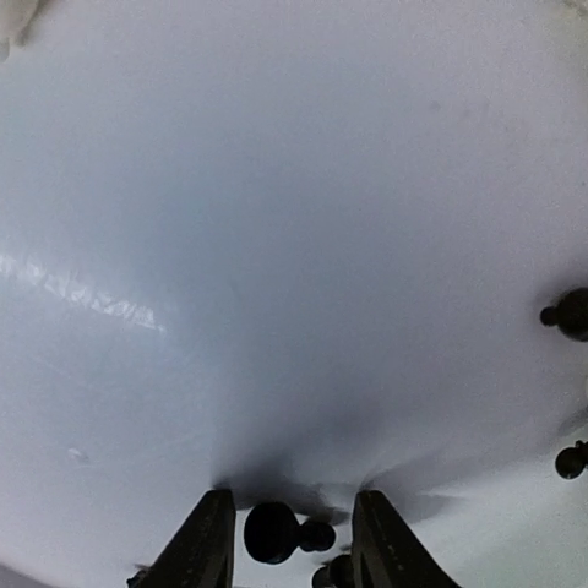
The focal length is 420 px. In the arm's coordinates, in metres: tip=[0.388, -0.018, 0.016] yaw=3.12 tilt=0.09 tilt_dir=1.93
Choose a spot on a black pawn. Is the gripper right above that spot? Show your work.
Black pawn: pixel (273, 535)
Where the gripper would land: (293, 513)
Error right in the picture ~ -0.005 m
Error up in the picture ~ 0.004 m
Picture right, in the arm's axes = (cos(yaw), sin(yaw)) = (cos(3.12), sin(3.12)) = (-1.000, 0.022)
Picture up, in the arm's axes = (-sin(yaw), cos(yaw)) = (-0.022, -1.000)
Move = error right * picture right + error up * picture up = -0.005 * (-1.000, 0.022) + 0.004 * (-0.022, -1.000) = (0.005, -0.004) m
Target = tip + move = (0.388, -0.018) + (0.005, -0.004) = (0.393, -0.022) m
Distance to move = sqrt(0.005**2 + (-0.004)**2) = 0.006 m
Lined up (within 0.02 m)? 0.006 < 0.02, so yes
